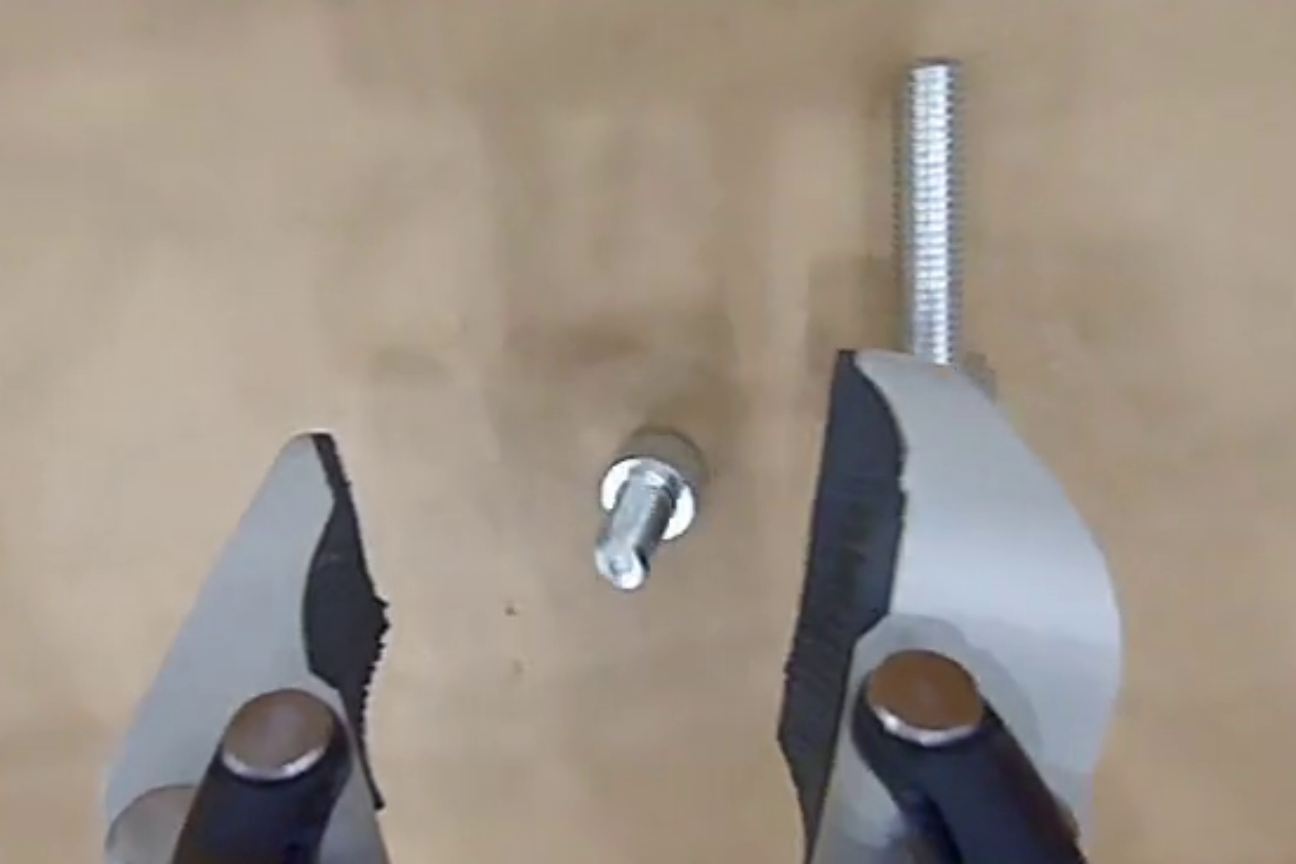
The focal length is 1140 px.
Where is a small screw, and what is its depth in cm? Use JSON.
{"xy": [646, 486], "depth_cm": 14.4}
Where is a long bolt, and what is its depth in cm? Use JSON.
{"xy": [929, 88], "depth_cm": 12.0}
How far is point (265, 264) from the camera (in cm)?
14.7
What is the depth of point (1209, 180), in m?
0.125
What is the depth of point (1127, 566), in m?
0.145
